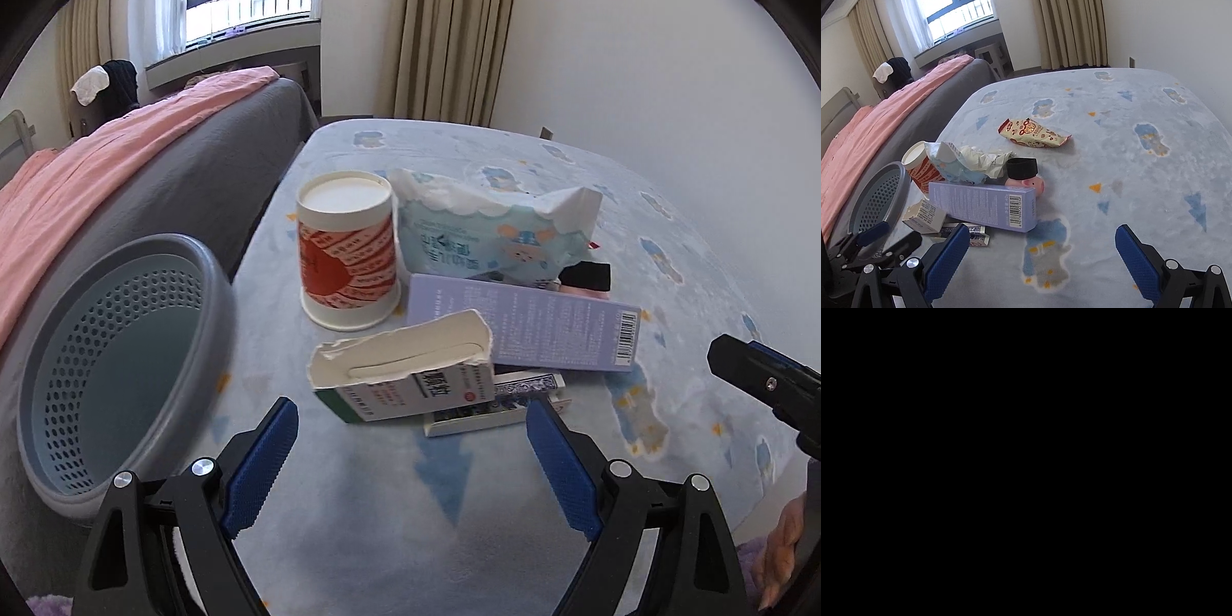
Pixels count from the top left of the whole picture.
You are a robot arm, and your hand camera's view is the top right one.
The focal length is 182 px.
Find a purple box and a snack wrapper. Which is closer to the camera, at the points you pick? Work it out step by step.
Purple box: pixel (983, 206), depth: about 19.1 cm
Snack wrapper: pixel (1033, 132), depth: about 28.0 cm
Compare the depths: 19.1 < 28.0
Answer: purple box
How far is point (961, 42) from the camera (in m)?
1.657
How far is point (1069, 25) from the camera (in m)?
1.293
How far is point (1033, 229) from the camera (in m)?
0.203
